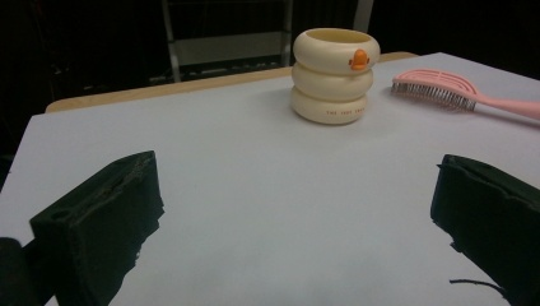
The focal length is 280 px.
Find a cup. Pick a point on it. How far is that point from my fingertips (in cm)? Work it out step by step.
Where the fingertips would meet: at (293, 171), depth ≈ 11.4 cm
Cup: at (336, 75), depth ≈ 31.3 cm
Forward = object depth − fingertip depth = 31.3 − 11.4 = 19.9 cm
Right of the fingertips ≈ 6.6 cm
Down from the fingertips ≈ -9.5 cm
Total distance = √(forward² + right² + down²) = √(19.9² + 6.6² + (-9.5)²) = 23.0 cm
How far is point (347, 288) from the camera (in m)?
0.178
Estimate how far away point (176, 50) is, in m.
1.636
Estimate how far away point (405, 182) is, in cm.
26.6
